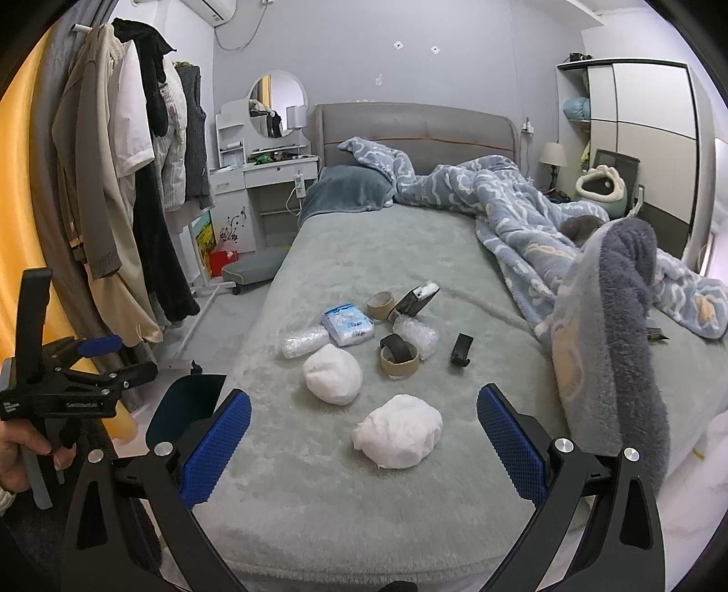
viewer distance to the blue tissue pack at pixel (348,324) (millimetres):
385
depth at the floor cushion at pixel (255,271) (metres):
1.491
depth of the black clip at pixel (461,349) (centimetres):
34.3
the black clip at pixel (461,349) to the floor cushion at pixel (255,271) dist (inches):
54.6
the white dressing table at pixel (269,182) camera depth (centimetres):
159.7
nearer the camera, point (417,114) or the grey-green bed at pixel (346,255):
grey-green bed at pixel (346,255)
